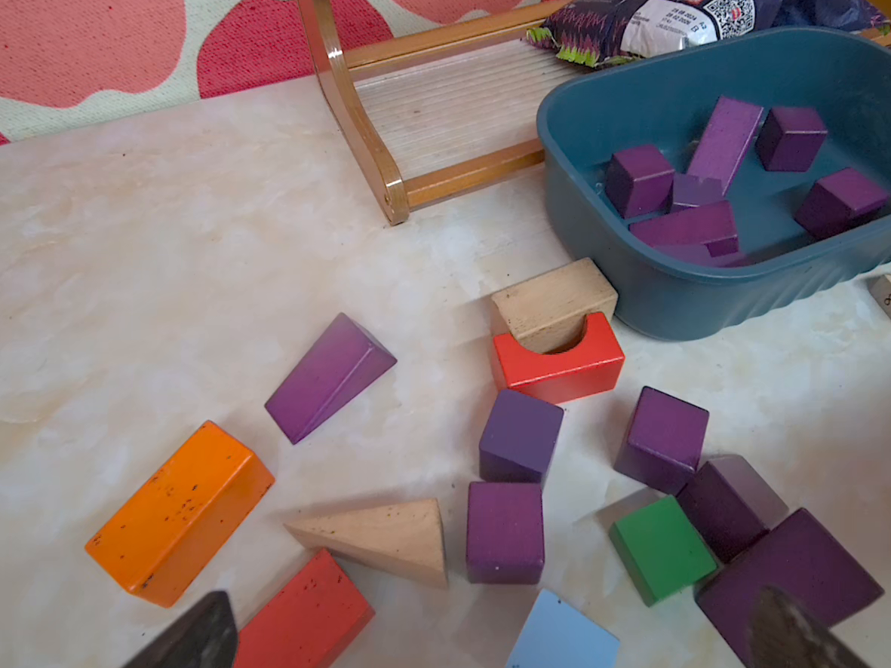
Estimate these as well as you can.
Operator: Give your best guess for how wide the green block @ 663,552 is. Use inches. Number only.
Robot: 1.3
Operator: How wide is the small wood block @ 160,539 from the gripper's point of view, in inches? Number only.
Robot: 1.5
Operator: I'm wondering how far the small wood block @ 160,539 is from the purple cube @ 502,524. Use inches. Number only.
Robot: 5.1
